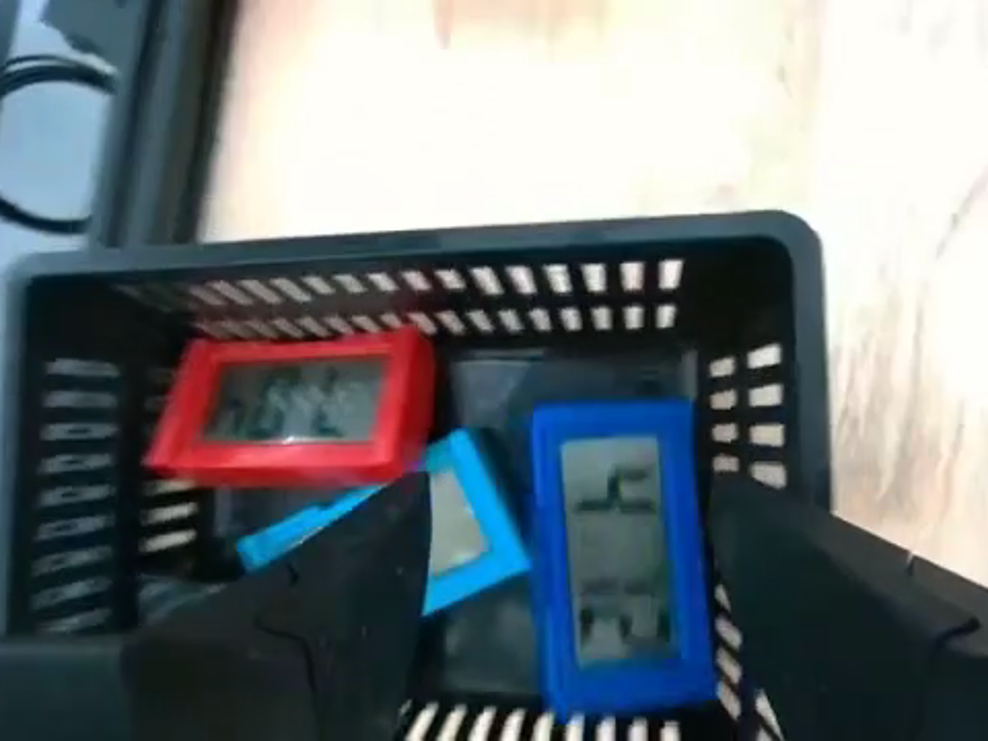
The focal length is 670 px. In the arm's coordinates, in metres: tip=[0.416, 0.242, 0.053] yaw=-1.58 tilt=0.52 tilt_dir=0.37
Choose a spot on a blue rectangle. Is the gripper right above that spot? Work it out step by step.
Blue rectangle: at (618, 554)
Spot straight below the gripper: (585, 488)
Gap right in the image ≈ 0.006 m
Gap up in the image ≈ -0.013 m
Image right, in the arm's axes = (cos(yaw), sin(yaw)) = (cos(-1.58), sin(-1.58)) = (-0.009, -1.000)
Image up, in the arm's axes = (-sin(yaw), cos(yaw)) = (1.000, -0.009)
Move = gap right × image right + gap up × image up = 0.006 × (-0.009, -1.000) + (-0.013) × (1.000, -0.009) = (-0.013, -0.006) m
Target = tip + move = (0.416, 0.242) + (-0.013, -0.006) = (0.403, 0.236) m
Length of the move = √((-0.013)² + (-0.006)²) = 0.014 m
Lined up (within 0.02 m)? 0.014 < 0.02, so yes
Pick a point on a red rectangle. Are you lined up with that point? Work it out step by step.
Red rectangle: at (289, 404)
Spot straight below the gripper: (585, 488)
Gap right in the image ≈ -0.064 m
Gap up in the image ≈ 0.018 m
Image right, in the arm's axes = (cos(yaw), sin(yaw)) = (cos(-1.58), sin(-1.58)) = (-0.009, -1.000)
Image up, in the arm's axes = (-sin(yaw), cos(yaw)) = (1.000, -0.009)
Move = gap right × image right + gap up × image up = -0.064 × (-0.009, -1.000) + 0.018 × (1.000, -0.009) = (0.019, 0.064) m
Target = tip + move = (0.416, 0.242) + (0.019, 0.064) = (0.435, 0.306) m
Length of the move = √(0.019² + 0.064²) = 0.067 m
Lined up (within 0.02 m)? 0.067 ≥ 0.02, so no
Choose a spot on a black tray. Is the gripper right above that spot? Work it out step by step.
Black tray: at (746, 309)
Spot straight below the gripper: (585, 488)
Gap right in the image ≈ 0.031 m
Gap up in the image ≈ 0.032 m
Image right, in the arm's axes = (cos(yaw), sin(yaw)) = (cos(-1.58), sin(-1.58)) = (-0.009, -1.000)
Image up, in the arm's axes = (-sin(yaw), cos(yaw)) = (1.000, -0.009)
Move = gap right × image right + gap up × image up = 0.031 × (-0.009, -1.000) + 0.032 × (1.000, -0.009) = (0.032, -0.031) m
Target = tip + move = (0.416, 0.242) + (0.032, -0.031) = (0.448, 0.211) m
Length of the move = √(0.032² + (-0.031)²) = 0.045 m
Lined up (within 0.02 m)? 0.045 ≥ 0.02, so no
